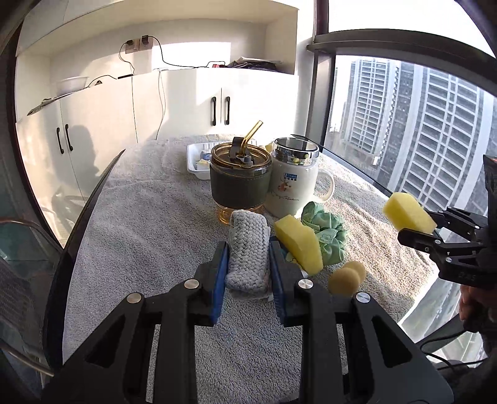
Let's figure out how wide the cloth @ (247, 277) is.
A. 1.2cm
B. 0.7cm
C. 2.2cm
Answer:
C
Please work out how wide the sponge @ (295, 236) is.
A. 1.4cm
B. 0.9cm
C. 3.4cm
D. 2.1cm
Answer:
C
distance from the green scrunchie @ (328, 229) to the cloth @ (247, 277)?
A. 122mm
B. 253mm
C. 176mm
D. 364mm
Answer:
C
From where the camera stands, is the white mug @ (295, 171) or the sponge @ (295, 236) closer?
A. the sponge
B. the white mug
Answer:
A
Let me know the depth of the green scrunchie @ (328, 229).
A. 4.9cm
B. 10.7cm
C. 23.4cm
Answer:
C
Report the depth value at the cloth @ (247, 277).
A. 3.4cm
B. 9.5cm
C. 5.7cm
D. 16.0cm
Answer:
B
